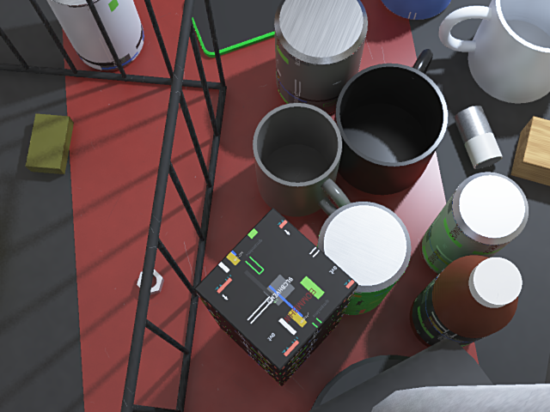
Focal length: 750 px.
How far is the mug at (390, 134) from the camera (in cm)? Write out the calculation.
Physical span ≈ 11.2 cm
Endpoints: (373, 65), (405, 189)
Span in pixels = √((405 - 373)² + (189 - 65)²) = 128 px
Depth = focal length · physical span / span in pixels = 750 · 11.2 / 128 = 65.6 cm
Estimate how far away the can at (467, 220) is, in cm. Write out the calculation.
Physical span ≈ 5.0 cm
Endpoints: (448, 201), (498, 251)
Span in pixels = √((498 - 448)² + (251 - 201)²) = 71 px
Depth = focal length · physical span / span in pixels = 750 · 5.0 / 71 = 52.8 cm
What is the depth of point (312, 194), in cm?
60.6
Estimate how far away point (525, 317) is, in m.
0.637
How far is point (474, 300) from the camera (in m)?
0.487
